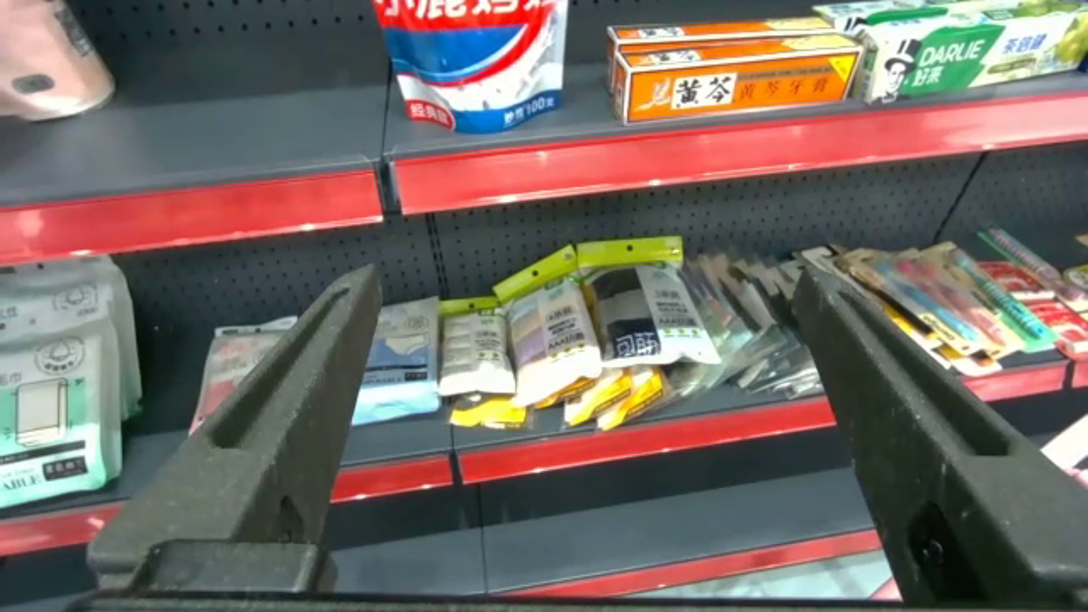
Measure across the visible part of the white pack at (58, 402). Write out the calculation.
Actual span ~ 19.7 cm
Edge pixels: (57, 333), (61, 493)
Span in pixels = sqrt((61 - 57)**2 + (493 - 333)**2) = 160 px
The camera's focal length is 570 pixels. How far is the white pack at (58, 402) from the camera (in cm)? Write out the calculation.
Depth = focal length * actual span / span in pixels = 570 * 19.7 / 160 = 70.2 cm
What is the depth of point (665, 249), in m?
0.808
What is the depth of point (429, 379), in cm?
72.5
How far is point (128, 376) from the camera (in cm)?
74.6
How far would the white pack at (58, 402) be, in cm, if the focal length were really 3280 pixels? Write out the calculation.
Depth = focal length * actual span / span in pixels = 3280 * 19.7 / 160 = 403.9 cm
